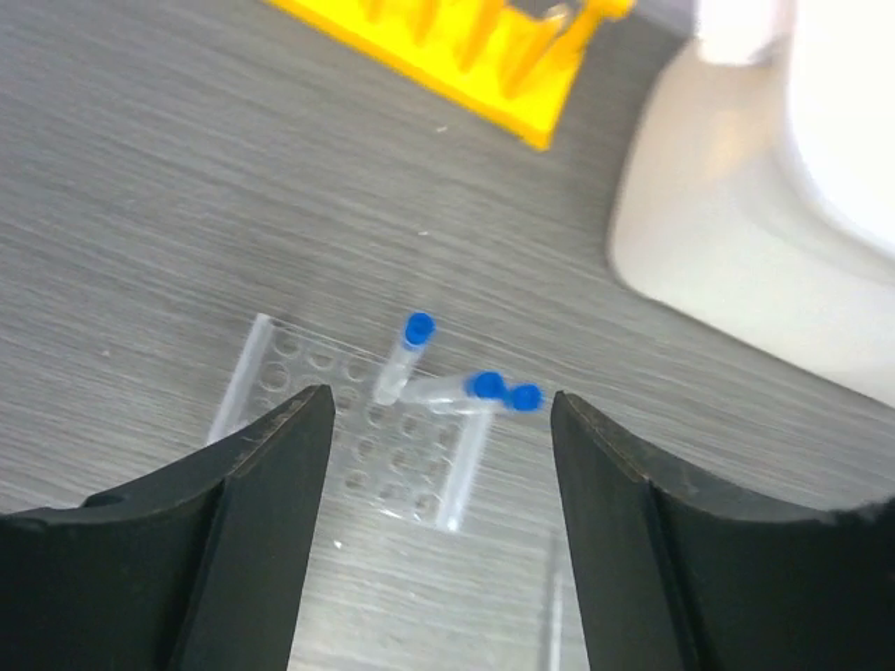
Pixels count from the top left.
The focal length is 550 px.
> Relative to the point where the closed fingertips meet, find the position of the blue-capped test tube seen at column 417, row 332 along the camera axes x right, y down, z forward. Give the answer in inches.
(-0.4, -0.8, 3.6)
